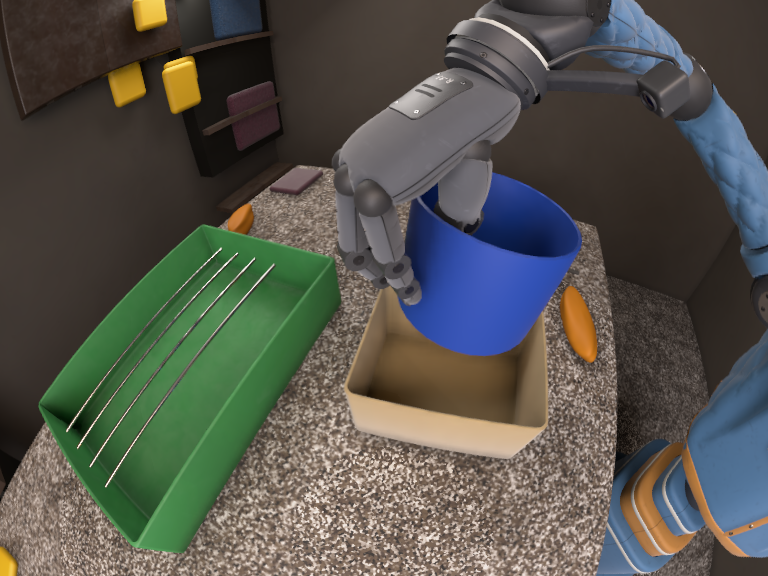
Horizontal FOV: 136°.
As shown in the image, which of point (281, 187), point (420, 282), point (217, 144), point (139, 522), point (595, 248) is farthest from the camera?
point (217, 144)

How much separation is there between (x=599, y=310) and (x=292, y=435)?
0.74 meters

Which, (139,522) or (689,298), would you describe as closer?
(139,522)

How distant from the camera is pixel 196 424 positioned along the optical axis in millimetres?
502

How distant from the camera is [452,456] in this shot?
47.6 centimetres

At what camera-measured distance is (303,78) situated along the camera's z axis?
1708 millimetres

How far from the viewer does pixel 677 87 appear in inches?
3.22

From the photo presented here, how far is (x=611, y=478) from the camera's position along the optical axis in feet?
1.33

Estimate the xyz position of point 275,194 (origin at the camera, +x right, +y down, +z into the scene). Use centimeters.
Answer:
(-39.4, -33.9, 109.5)

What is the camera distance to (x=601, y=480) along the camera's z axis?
16.05 inches

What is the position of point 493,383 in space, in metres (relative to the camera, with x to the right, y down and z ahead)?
(0.205, 0.179, 0.563)

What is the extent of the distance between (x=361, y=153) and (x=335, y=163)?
3.0 cm

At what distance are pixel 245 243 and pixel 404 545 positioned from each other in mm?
696

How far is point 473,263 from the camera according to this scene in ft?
0.57

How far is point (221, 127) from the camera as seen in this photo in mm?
1418

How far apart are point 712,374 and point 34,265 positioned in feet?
11.23

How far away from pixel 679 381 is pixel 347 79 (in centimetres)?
258.2

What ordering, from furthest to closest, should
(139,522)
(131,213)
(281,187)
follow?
(131,213) → (281,187) → (139,522)

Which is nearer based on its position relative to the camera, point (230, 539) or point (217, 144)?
point (230, 539)

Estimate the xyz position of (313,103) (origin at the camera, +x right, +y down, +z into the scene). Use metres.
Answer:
(-0.455, -1.190, 1.818)

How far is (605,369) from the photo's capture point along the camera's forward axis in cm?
56.6

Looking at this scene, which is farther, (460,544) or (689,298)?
(689,298)

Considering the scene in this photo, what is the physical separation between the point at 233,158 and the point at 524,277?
1903mm
